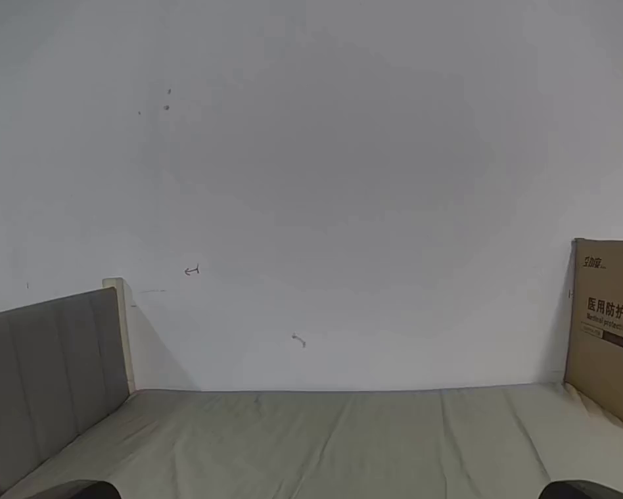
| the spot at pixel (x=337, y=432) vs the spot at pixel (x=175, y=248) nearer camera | The spot at pixel (x=337, y=432). |
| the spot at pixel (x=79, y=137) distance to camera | 115.6 centimetres. |
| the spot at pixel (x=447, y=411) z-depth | 89.2 centimetres. |
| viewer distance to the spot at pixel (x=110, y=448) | 71.2 centimetres. |
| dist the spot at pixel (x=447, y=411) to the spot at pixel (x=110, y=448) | 86.9 centimetres. |
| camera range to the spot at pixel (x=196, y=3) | 113.1 centimetres. |
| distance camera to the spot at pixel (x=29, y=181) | 116.9 centimetres. |
